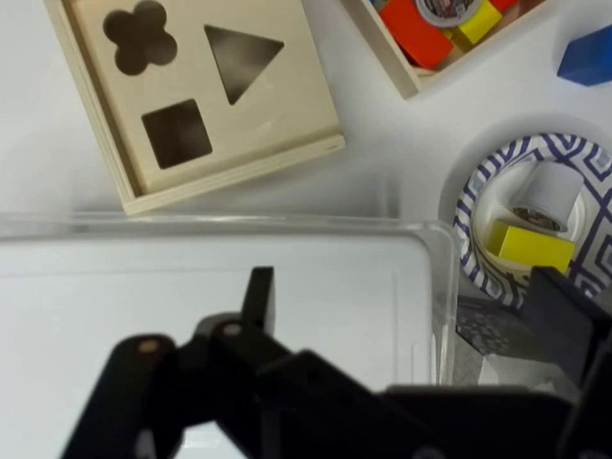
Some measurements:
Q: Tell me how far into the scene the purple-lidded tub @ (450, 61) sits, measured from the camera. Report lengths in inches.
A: I can't find the purple-lidded tub in this picture.
Q: distance from camera to the container @ (91, 306), in inches?
A: I'd estimate 11.9 in.
Q: Please identify which of the spot at (20, 277) and the spot at (11, 160) is nearest the camera.
A: the spot at (20, 277)
Q: what depth is the spot at (362, 318) at
Report lengths in inches.
A: That's 12.0 in.
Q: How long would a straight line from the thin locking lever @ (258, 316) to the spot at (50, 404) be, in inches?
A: I don't see the thin locking lever anywhere in the frame.
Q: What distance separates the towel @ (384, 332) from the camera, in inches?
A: I can't spot any towel.
